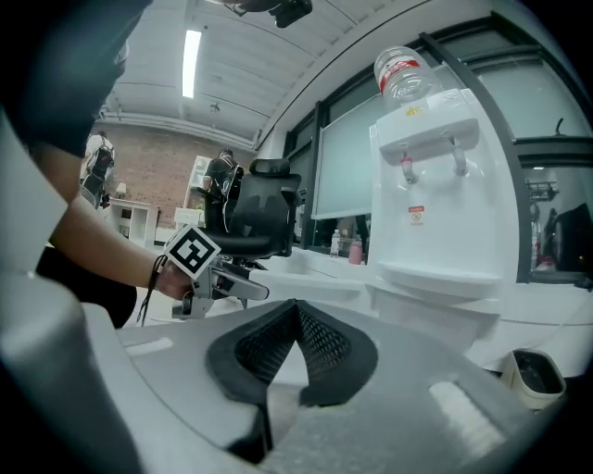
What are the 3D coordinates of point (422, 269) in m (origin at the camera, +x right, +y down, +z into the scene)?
(0.216, 0.063, 0.193)

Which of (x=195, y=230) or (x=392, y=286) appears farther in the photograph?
(x=392, y=286)

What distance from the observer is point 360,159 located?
1.069 meters

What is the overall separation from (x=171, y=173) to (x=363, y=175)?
310.1 cm

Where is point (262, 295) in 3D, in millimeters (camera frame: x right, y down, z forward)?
(-64, 112, 236)

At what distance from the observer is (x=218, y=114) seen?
6.395ft

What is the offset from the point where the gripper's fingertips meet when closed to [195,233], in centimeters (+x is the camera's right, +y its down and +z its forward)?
(-14.6, -5.3, 7.7)

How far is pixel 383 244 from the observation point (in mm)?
282

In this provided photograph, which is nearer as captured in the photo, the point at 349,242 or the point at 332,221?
the point at 349,242

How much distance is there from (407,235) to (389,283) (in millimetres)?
108

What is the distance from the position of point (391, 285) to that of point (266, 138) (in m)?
3.068

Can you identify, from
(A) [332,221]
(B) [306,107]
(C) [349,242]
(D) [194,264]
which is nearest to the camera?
(D) [194,264]

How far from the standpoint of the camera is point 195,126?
187.5 cm

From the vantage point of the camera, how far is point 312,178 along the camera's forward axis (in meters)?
1.495

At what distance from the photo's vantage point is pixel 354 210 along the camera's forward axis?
109.7 cm

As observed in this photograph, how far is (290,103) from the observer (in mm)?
1653

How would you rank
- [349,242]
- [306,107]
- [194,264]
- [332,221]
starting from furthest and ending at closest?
[306,107]
[332,221]
[349,242]
[194,264]

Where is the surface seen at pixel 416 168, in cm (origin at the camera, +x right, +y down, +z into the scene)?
(26.3, -14.6, 24.2)

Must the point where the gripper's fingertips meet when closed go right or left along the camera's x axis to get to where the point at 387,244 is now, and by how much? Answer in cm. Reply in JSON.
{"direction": "right", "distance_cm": 20.4}

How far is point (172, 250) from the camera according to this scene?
0.527 ft

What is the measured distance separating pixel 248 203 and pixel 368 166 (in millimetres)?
987

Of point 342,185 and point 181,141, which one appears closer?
point 342,185

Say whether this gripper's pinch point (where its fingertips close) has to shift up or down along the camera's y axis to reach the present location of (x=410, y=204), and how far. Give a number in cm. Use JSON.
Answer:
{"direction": "up", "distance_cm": 11.7}

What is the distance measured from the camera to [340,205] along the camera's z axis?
122.4cm

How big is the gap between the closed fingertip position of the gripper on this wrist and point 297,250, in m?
1.190

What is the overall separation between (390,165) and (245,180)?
1.037 metres

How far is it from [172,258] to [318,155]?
1.702 meters
